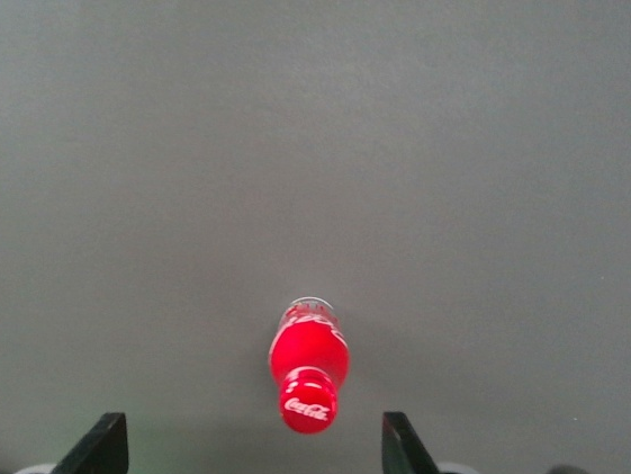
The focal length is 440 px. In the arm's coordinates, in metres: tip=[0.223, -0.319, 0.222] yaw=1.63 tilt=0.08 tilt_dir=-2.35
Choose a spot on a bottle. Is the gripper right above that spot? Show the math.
Bottle: pixel (308, 351)
Spot straight below the gripper: (274, 339)
Gap right in the image ≈ 0.022 m
Gap up in the image ≈ 0.000 m
Image right, in the arm's axes = (cos(yaw), sin(yaw)) = (cos(1.63), sin(1.63)) = (-0.059, 0.998)
Image up, in the arm's axes = (-sin(yaw), cos(yaw)) = (-0.998, -0.059)
Move = gap right * image right + gap up * image up = 0.022 * (-0.059, 0.998) + 0.000 * (-0.998, -0.059) = (-0.001, 0.022) m
Goal = tip + move = (0.223, -0.319) + (-0.001, 0.022) = (0.222, -0.297) m
Distance to move = sqrt((-0.001)^2 + 0.022^2) = 0.022 m
Lined up (within 0.02 m)? 0.022 >= 0.02, so no
